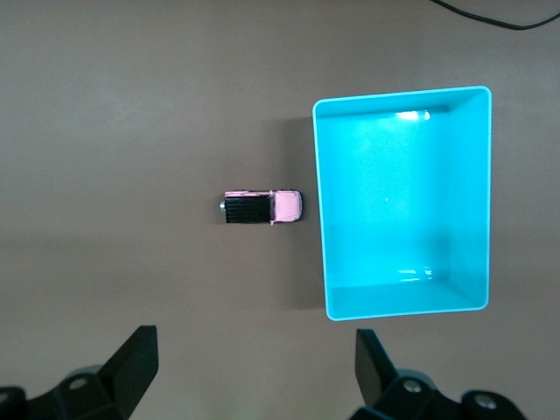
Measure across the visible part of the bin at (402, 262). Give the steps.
Physical size ≈ 25.0 cm
Opposite edges: (320, 209), (490, 198)
Size in the image = √((490 − 320)² + (209 − 198)²) = 170 px
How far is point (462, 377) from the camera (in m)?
0.625
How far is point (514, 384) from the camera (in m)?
0.626
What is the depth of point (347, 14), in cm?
53.1
